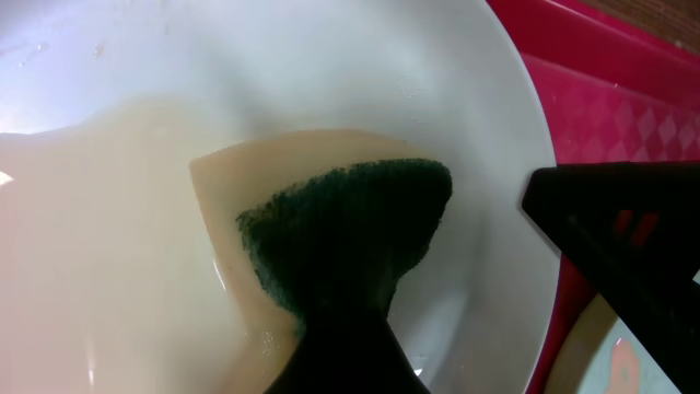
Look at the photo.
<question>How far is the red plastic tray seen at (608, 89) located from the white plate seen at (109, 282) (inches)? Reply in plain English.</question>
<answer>Best guess: 7.7 inches.</answer>
